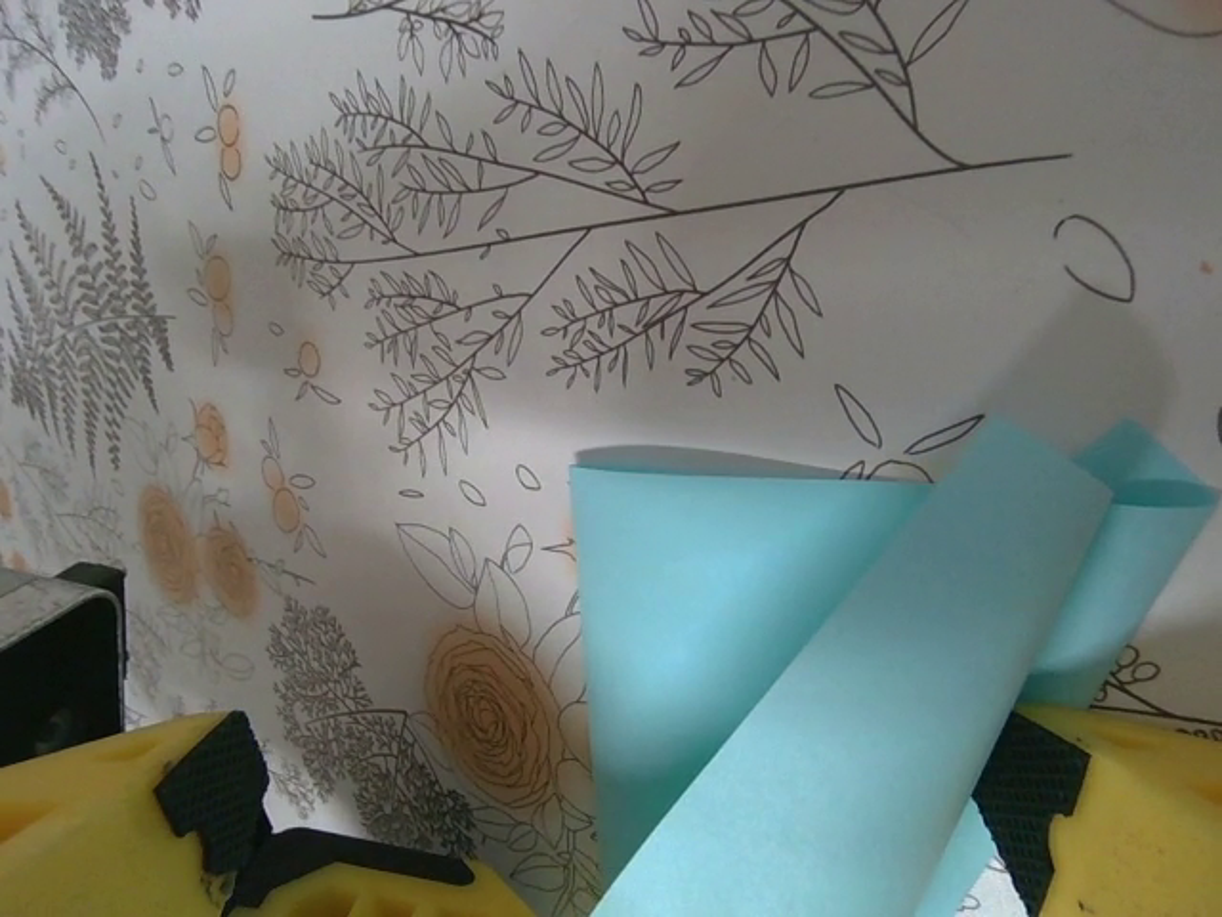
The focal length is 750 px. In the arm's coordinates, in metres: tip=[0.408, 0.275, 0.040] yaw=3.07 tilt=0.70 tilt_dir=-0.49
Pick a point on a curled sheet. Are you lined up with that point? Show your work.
Curled sheet: at (715, 577)
Where the gripper would land if lowered vertically: (722, 671)
Error right in the picture: about -0.002 m
Error up in the picture: about 0.015 m
Picture right, in the arm's axes = (cos(yaw), sin(yaw)) = (cos(3.07), sin(3.07)) = (-0.997, 0.072)
Picture up, in the arm's axes = (-sin(yaw), cos(yaw)) = (-0.072, -0.997)
Move = error right * picture right + error up * picture up = -0.002 * (-0.997, 0.072) + 0.015 * (-0.072, -0.997) = (0.001, -0.015) m
Target = tip + move = (0.408, 0.275) + (0.001, -0.015) = (0.409, 0.260) m
Length of the move = sqrt(0.001^2 + (-0.015)^2) = 0.015 m
Lined up (within 0.02 m)? 0.015 < 0.02, so yes
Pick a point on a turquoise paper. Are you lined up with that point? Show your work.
Turquoise paper: at (846, 774)
Where the gripper would land if lowered vertically: (722, 671)
Error right in the picture: about 0.022 m
Error up in the picture: about -0.003 m
Picture right, in the arm's axes = (cos(yaw), sin(yaw)) = (cos(3.07), sin(3.07)) = (-0.997, 0.072)
Picture up, in the arm's axes = (-sin(yaw), cos(yaw)) = (-0.072, -0.997)
Move = error right * picture right + error up * picture up = 0.022 * (-0.997, 0.072) + (-0.003) * (-0.072, -0.997) = (-0.022, 0.005) m
Target = tip + move = (0.408, 0.275) + (-0.022, 0.005) = (0.386, 0.280) m
Length of the move = sqrt((-0.022)^2 + 0.005^2) = 0.023 m
Lined up (within 0.02 m)? 0.023 >= 0.02, so no
